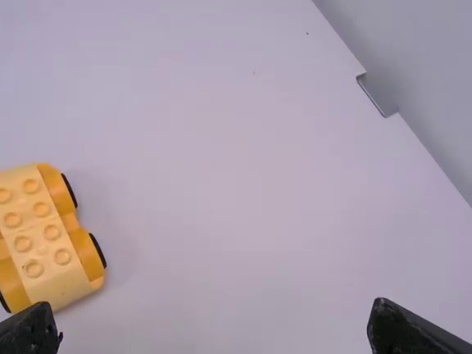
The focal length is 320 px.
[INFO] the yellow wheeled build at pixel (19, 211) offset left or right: 111 millimetres left.
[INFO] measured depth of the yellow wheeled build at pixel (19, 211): 183 millimetres.
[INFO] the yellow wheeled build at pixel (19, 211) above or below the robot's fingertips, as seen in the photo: Above.
